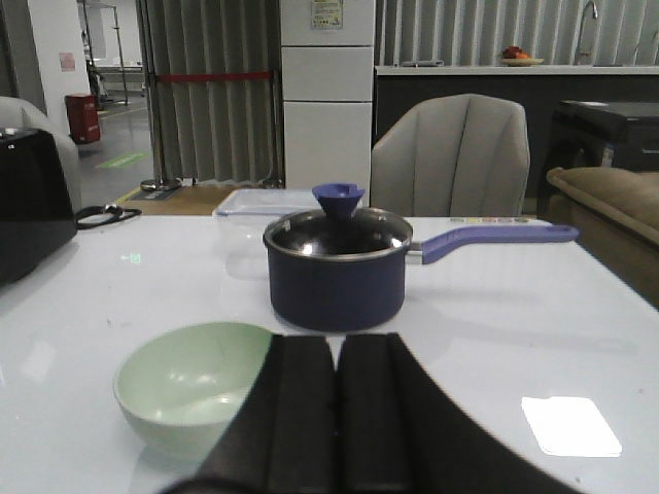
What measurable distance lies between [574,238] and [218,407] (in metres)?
0.416

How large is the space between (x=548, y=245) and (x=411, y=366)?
76.0 centimetres

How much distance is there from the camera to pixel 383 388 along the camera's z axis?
0.094 metres

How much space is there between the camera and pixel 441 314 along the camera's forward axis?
58.3cm

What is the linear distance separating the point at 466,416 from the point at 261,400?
0.112ft

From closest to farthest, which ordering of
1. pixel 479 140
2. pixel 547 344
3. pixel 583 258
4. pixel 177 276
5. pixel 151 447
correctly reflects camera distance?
pixel 151 447, pixel 547 344, pixel 177 276, pixel 583 258, pixel 479 140

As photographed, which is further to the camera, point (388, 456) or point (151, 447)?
point (151, 447)

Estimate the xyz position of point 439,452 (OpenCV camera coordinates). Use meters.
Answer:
(0.016, 0.031, 0.074)

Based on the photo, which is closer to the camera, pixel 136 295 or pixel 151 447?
pixel 151 447

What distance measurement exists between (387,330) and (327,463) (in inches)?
19.13

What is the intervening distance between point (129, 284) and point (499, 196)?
1060mm

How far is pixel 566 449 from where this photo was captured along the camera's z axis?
38.7 cm

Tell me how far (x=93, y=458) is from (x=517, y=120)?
4.224 feet

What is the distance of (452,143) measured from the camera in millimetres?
1477

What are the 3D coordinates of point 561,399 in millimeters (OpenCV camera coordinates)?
(203, 142, 442)

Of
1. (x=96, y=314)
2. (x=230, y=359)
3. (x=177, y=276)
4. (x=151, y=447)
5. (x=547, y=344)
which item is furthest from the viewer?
(x=177, y=276)

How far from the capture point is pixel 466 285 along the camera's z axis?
25.81 inches

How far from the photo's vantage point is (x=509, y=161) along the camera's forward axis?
137.1cm

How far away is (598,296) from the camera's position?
62.2cm

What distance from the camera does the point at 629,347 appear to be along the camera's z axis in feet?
1.699

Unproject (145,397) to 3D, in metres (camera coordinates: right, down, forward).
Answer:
(-0.149, 0.134, 0.422)

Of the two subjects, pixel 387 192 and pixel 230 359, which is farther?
pixel 387 192

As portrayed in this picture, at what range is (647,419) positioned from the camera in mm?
417
